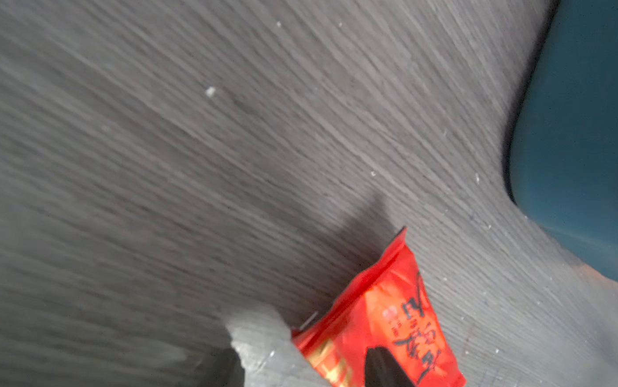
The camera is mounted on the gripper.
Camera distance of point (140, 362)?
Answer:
80 mm
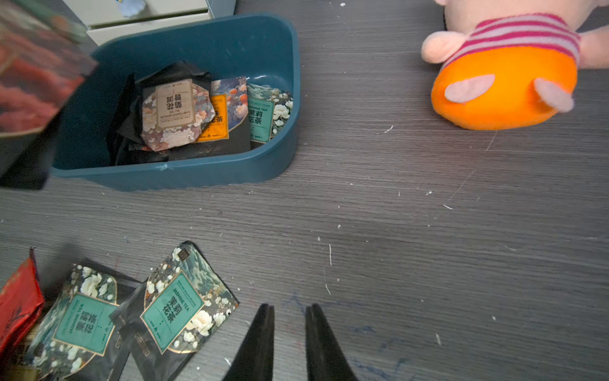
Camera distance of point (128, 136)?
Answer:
210 mm
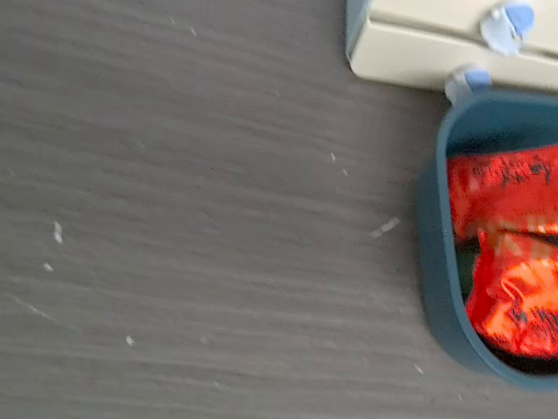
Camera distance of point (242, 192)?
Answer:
308 mm
